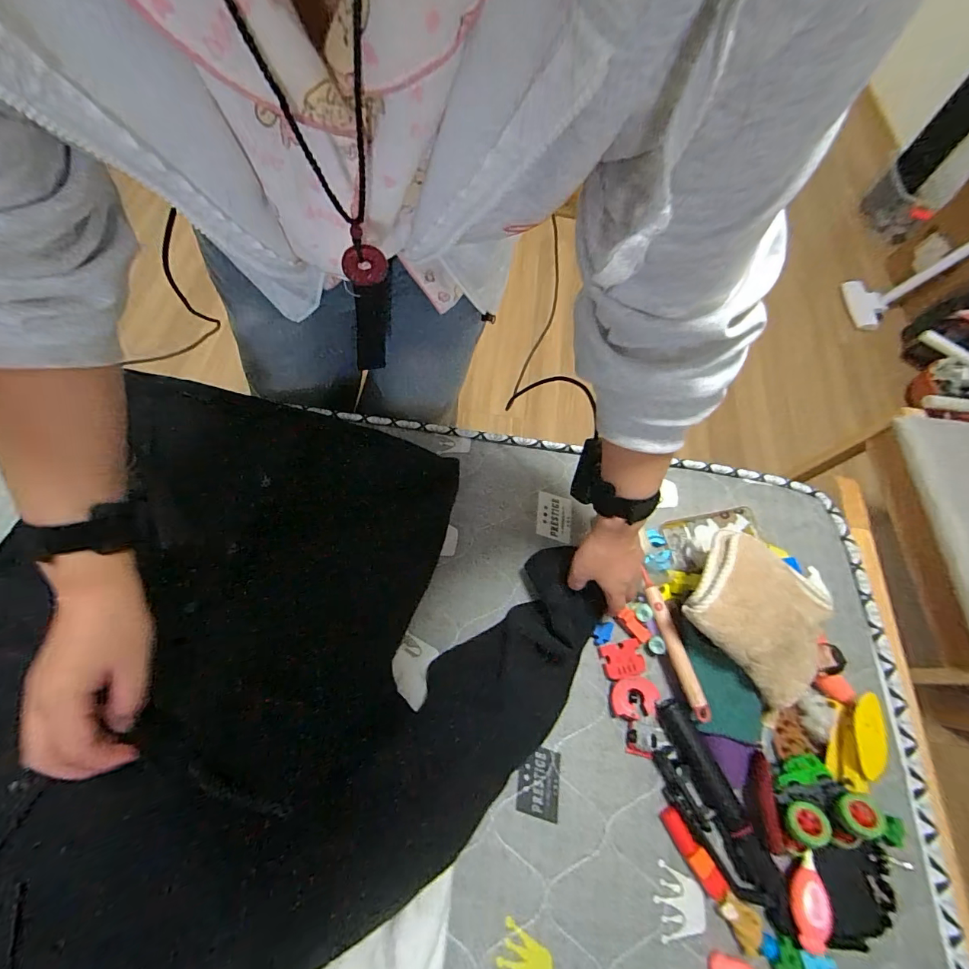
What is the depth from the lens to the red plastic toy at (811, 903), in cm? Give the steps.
Opposite edges: (799, 862), (823, 956)
Actual size across the line of sight: about 9.8 cm
Size in pixels = sqrt((823 - 799)^2 + (956 - 862)^2) = 97 px
Focal length: about 440 px
Depth = focal length * actual size / size in pixels = 440 * 9.8 / 97 = 44.5 cm
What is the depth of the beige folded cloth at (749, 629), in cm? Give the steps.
Opposite edges: (706, 559), (818, 672)
Actual size across the line of sight: about 17.8 cm
Size in pixels = sqrt((818 - 706)^2 + (672 - 559)^2) = 159 px
Depth = focal length * actual size / size in pixels = 440 * 17.8 / 159 = 49.3 cm
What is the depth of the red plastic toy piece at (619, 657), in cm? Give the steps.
Opposite edges: (602, 666), (643, 655)
Actual size across the line of sight: about 5.3 cm
Size in pixels = sqrt((643 - 602)^2 + (666 - 655)^2) = 42 px
Depth = focal length * actual size / size in pixels = 440 * 5.3 / 42 = 55.5 cm
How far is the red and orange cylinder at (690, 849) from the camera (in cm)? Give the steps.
Opposite edges: (662, 809), (726, 901)
Actual size across the line of sight: about 11.9 cm
Size in pixels = sqrt((726 - 662)^2 + (901 - 809)^2) = 112 px
Depth = focal length * actual size / size in pixels = 440 * 11.9 / 112 = 46.8 cm
